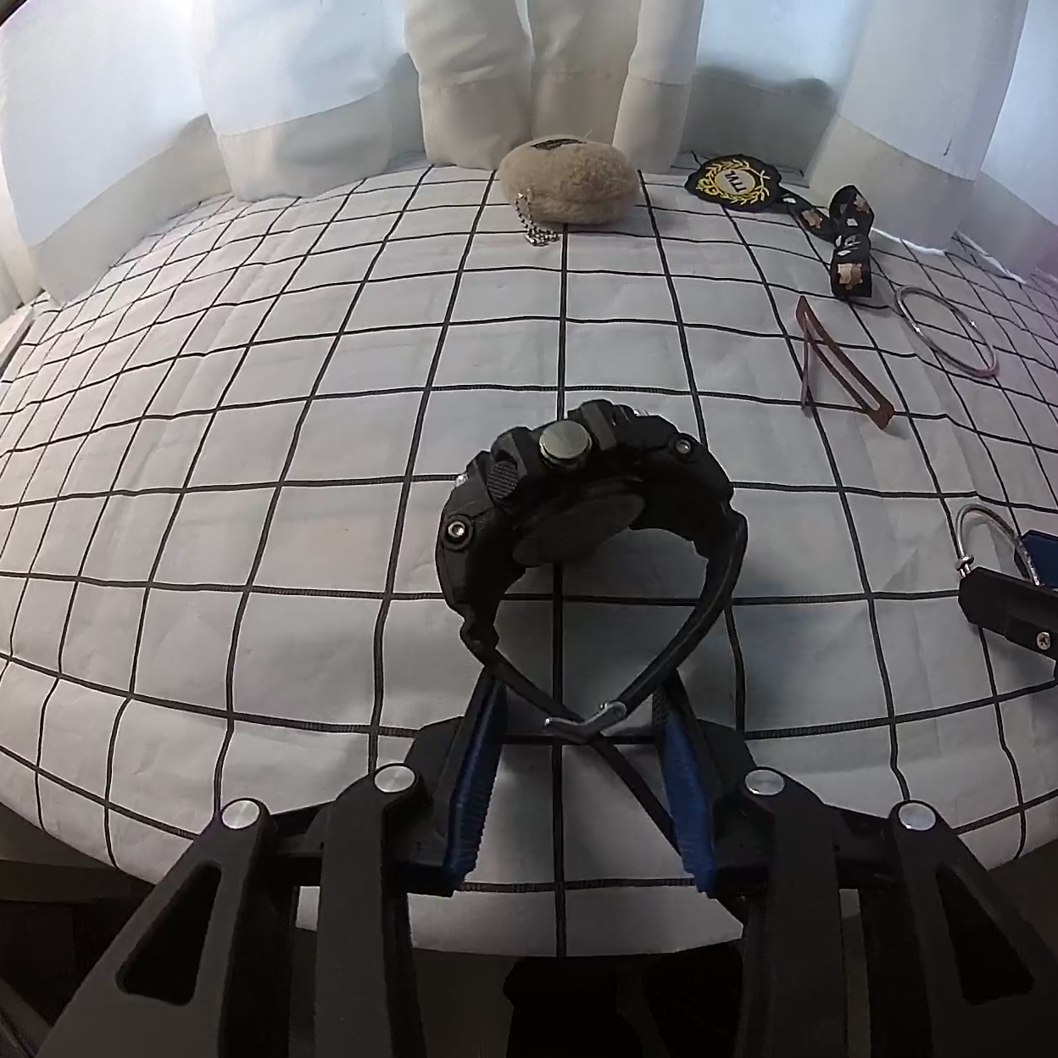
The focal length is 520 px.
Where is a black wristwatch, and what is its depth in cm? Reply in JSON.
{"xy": [548, 492], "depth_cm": 9.5}
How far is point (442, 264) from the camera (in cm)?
21.4
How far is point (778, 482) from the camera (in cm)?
16.2
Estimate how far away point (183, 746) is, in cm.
11.2
